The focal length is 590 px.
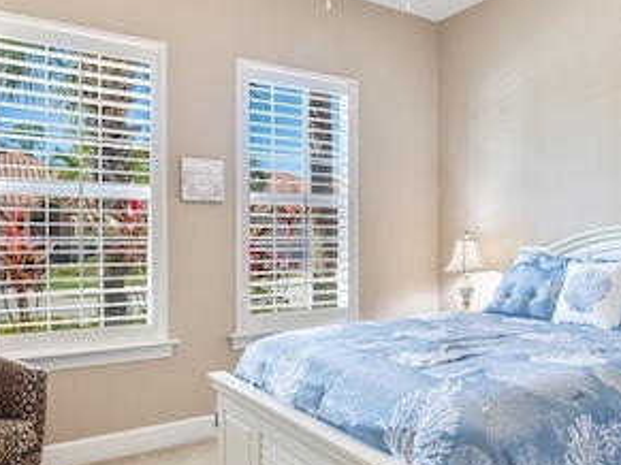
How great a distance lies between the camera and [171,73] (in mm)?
3634

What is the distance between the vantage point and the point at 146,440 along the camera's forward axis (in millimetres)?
3539

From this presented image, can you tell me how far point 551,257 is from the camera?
10.8ft

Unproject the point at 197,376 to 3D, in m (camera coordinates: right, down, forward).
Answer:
(-0.65, 0.87, 3.70)

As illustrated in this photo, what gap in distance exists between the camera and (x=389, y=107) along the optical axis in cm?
445

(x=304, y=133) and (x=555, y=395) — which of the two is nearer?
(x=555, y=395)

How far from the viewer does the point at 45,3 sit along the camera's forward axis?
3.33 m

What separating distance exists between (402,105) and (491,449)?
3483mm

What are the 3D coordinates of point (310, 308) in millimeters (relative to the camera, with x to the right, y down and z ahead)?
(30, 522, 4097)

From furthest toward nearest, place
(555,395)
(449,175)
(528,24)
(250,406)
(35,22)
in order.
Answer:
1. (449,175)
2. (528,24)
3. (35,22)
4. (250,406)
5. (555,395)

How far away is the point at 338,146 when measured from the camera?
4223 millimetres

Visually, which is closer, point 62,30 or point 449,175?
point 62,30

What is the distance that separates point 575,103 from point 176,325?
283cm

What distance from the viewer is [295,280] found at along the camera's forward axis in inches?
159

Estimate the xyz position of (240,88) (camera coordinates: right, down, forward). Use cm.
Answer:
(-41, -91, 383)

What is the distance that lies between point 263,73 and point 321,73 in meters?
0.43

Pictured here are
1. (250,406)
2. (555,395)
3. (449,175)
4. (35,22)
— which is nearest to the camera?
(555,395)

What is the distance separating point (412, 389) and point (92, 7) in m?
2.83

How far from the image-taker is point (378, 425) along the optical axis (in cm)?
169

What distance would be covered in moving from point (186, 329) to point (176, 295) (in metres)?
0.22

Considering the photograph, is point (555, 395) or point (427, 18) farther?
point (427, 18)

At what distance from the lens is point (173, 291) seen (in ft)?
11.9

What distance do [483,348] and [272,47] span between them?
102 inches
